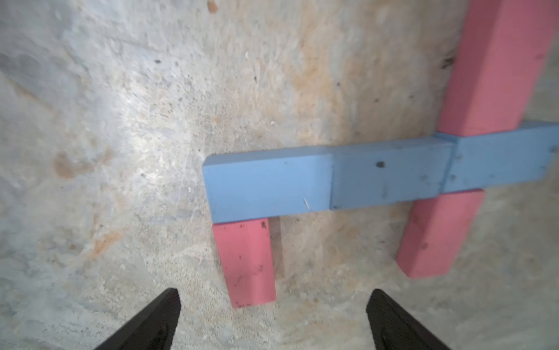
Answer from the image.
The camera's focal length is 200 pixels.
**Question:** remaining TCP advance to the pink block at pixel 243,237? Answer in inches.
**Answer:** 0.8

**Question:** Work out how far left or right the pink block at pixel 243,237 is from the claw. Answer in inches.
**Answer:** left by 0.6

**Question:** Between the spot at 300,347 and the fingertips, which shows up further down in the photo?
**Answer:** The spot at 300,347.

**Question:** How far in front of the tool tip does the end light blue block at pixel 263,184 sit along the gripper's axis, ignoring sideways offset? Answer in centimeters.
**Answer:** 2.1

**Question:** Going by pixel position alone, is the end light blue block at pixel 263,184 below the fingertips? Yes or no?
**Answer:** No.

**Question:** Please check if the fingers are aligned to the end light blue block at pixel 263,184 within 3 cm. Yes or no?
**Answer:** No.

